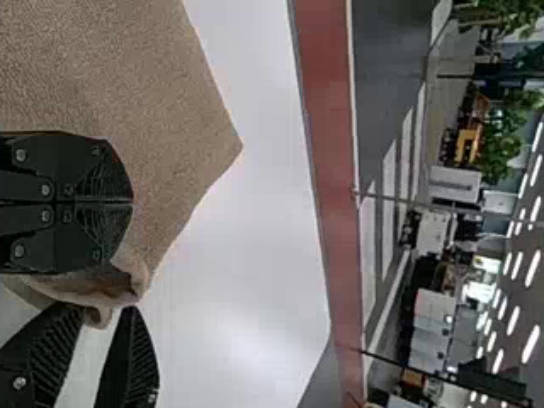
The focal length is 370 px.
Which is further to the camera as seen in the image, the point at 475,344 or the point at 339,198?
the point at 475,344

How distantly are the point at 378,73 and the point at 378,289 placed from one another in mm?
3313

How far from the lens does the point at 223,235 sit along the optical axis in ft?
1.36

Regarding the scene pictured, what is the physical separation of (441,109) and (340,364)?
19.817ft

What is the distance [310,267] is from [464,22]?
8474 mm

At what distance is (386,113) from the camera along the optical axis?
431.6cm

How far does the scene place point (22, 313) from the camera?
0.762 feet

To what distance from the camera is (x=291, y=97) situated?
489 mm

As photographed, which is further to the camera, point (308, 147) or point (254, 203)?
point (308, 147)

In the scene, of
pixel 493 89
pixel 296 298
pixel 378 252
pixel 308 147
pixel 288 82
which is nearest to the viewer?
pixel 288 82

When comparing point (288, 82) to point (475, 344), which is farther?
point (475, 344)

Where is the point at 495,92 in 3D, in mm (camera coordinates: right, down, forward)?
(7248, -3619, 12195)

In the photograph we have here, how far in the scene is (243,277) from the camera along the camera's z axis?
472 mm

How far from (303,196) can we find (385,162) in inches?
170.11

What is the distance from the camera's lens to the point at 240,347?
0.49m

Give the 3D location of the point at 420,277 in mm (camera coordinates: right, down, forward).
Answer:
(3559, 1781, 8992)

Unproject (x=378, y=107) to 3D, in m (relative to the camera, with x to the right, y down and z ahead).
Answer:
(1.131, -1.028, 3.986)

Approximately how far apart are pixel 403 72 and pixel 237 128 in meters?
4.97

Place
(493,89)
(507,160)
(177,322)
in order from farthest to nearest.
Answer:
(493,89) → (507,160) → (177,322)

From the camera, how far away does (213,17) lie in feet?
1.10

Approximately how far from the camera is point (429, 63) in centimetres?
620.4

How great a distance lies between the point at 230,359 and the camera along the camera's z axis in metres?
0.47

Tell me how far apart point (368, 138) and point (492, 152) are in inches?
291.94
